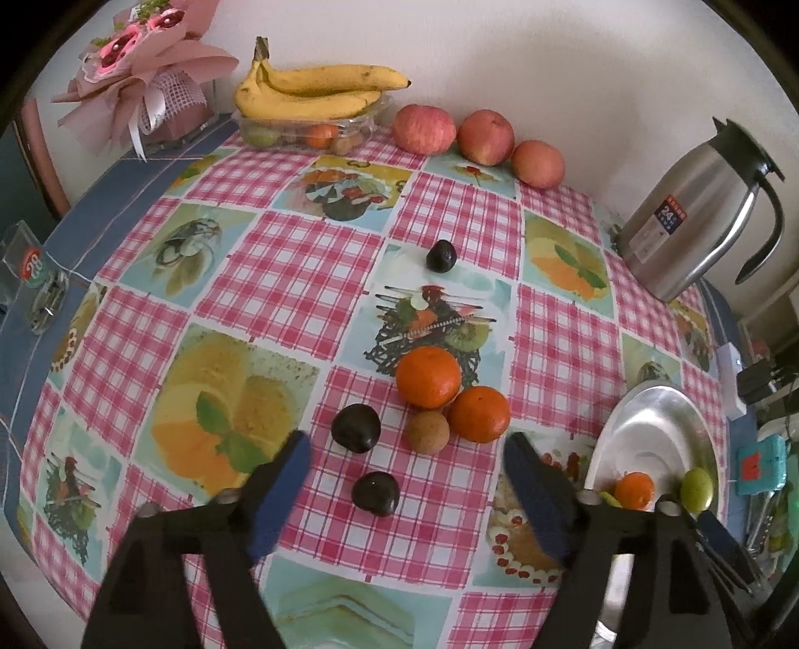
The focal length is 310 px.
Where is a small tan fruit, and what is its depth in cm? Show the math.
Pixel: (425, 433)
Opposite edges: (405, 432), (449, 432)
Apparent size = 449 − 405 = 44 px
True size ≈ 2.6 cm
Distance from the camera = focal length × true size / apparent size = 310 × 2.6 / 44 = 18.3 cm
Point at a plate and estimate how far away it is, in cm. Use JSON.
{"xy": [655, 431], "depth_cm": 21.4}
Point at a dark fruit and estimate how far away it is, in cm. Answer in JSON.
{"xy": [375, 492], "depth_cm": 15.4}
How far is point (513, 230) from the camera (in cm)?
28.4
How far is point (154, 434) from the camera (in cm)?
15.6
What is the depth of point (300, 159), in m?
0.296
